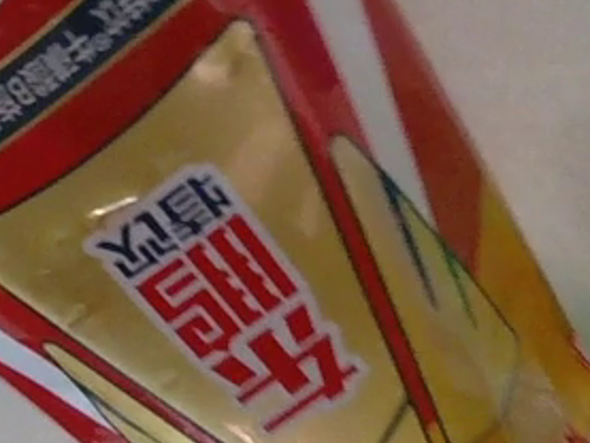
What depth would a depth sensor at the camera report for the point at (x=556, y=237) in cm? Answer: The depth of the point at (x=556, y=237) is 15.6cm.
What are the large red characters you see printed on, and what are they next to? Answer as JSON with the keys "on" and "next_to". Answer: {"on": "gold panel of the packaging", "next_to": "smaller dark blue characters"}
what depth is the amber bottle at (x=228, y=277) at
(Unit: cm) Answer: The photo places the amber bottle at (x=228, y=277) at a depth of 7.7cm.
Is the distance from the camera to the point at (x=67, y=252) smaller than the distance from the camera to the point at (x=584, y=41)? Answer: Yep
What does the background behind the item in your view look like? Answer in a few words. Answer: A plain, pale grey surface
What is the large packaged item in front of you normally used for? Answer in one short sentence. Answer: It holds an energy drink for someone to drink.
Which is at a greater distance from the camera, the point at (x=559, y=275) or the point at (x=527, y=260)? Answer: Of the two, the point at (x=559, y=275) and the point at (x=527, y=260), the farther is the point at (x=559, y=275).
